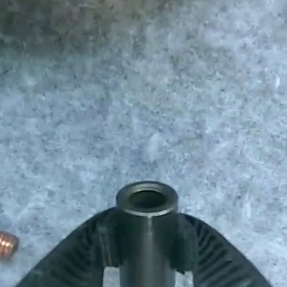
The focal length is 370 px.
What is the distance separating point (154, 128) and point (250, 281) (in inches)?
2.83

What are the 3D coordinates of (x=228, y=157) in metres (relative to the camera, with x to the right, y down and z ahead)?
(0.033, 0.005, 0.140)

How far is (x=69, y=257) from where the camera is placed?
0.101 metres

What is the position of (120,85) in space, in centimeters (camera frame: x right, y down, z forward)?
(-0.9, -2.2, 14.5)

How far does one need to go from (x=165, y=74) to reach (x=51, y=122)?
0.048 m

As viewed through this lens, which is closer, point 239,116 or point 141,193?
point 141,193

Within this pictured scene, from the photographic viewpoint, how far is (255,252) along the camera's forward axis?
0.139 m

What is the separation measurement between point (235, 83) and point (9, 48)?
8.7cm

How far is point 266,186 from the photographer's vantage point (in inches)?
5.42

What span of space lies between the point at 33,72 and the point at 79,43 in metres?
0.021

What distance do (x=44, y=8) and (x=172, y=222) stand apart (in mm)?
96

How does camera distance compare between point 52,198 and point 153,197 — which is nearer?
point 153,197

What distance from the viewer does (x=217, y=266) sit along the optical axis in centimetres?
9.5

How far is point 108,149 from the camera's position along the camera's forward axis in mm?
146

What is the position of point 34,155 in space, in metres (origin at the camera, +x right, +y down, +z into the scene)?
(-0.042, 0.005, 0.150)

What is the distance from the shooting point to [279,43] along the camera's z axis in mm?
136

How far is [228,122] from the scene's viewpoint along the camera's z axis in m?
0.139

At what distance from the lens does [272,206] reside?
13.7 centimetres

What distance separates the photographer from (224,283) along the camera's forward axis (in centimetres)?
8.9

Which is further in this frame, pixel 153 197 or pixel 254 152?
pixel 254 152
